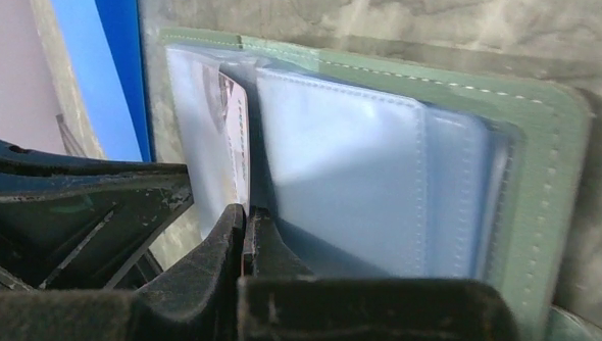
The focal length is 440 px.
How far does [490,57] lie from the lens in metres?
0.080

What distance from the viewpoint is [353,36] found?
4.09 inches

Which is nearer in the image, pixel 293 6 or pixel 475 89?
pixel 475 89

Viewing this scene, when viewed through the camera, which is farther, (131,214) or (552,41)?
(131,214)

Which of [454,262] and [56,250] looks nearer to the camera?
[454,262]

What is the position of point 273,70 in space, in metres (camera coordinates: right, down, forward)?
(-0.008, -0.029, 0.128)

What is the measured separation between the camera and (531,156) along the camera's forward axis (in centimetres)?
7.8

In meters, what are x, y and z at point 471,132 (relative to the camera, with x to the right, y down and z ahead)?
(0.032, -0.007, 0.085)

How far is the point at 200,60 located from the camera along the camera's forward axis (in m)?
0.161

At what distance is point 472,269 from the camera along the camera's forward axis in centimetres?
9.4

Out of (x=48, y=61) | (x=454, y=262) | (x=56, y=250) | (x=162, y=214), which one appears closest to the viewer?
(x=454, y=262)

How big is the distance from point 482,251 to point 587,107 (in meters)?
0.035

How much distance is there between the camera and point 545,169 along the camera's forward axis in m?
0.077

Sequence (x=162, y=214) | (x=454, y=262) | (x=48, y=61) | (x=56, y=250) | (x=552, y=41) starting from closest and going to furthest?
(x=552, y=41)
(x=454, y=262)
(x=56, y=250)
(x=162, y=214)
(x=48, y=61)

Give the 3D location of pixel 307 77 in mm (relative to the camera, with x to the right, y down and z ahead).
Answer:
(2, -25, 118)

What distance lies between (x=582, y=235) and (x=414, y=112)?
0.037 metres

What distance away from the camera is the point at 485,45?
8.0 cm

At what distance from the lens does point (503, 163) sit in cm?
8.3

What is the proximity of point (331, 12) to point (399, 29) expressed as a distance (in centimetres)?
2.1

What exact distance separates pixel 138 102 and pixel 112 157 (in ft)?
0.444

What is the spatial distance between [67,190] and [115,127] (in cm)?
13.4

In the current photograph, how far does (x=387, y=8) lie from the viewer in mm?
94

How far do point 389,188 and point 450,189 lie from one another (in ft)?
0.057
